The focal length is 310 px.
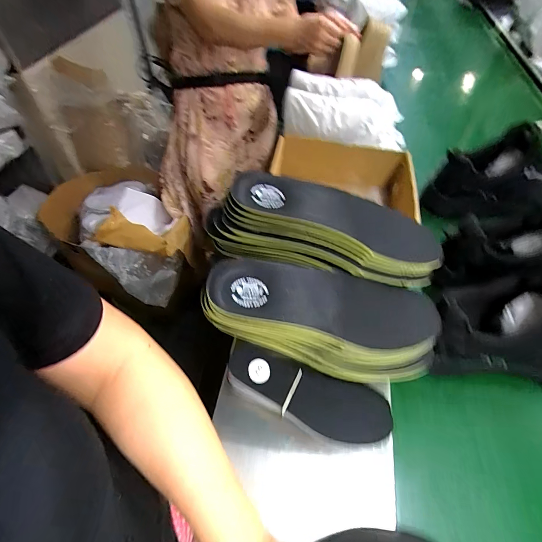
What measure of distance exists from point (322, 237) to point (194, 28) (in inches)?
30.64

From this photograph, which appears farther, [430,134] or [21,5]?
[430,134]

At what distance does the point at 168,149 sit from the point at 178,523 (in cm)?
109.6

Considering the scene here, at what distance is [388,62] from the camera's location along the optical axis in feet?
3.300

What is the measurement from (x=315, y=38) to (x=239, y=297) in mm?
724

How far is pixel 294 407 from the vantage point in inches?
14.95

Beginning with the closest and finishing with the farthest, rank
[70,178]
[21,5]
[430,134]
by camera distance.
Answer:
[21,5]
[70,178]
[430,134]

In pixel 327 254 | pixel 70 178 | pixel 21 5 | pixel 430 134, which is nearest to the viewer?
pixel 327 254

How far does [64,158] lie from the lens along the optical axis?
1104 mm

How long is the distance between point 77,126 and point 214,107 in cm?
48.3

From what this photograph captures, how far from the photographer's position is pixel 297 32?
793mm

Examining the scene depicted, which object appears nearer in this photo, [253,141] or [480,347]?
[480,347]

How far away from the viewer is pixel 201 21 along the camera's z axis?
78.1cm

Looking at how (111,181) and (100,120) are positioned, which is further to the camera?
(111,181)

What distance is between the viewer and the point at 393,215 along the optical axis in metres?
0.447

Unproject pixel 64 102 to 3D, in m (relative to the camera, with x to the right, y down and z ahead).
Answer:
(-0.670, -0.546, 1.023)

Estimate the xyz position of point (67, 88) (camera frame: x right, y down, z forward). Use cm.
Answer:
(-64.9, -58.3, 100.3)

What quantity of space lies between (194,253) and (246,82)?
61.3 centimetres

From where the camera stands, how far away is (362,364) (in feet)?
1.260

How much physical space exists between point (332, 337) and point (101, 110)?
1113 mm

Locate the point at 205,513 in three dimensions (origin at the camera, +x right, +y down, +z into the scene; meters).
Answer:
(-0.048, 0.175, 0.227)

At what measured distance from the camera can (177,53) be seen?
936 millimetres

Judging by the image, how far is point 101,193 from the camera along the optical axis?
1.144m
